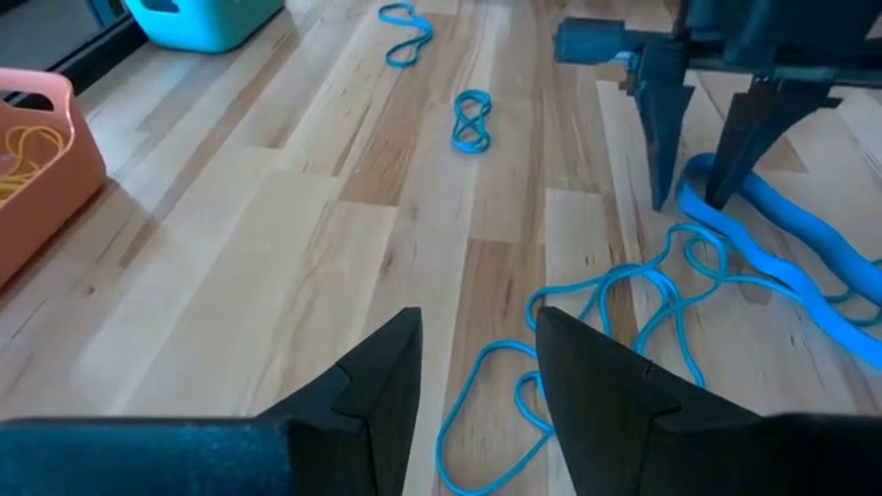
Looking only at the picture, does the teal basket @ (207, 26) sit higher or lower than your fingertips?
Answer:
higher
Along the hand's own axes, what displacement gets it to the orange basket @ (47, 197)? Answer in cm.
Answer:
left: 22.1 centimetres; up: 0.2 centimetres; forward: 13.3 centimetres
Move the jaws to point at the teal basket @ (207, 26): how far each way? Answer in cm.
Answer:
left: 20.8 centimetres; up: 10.6 centimetres
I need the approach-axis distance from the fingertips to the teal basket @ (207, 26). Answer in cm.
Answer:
31.2 centimetres
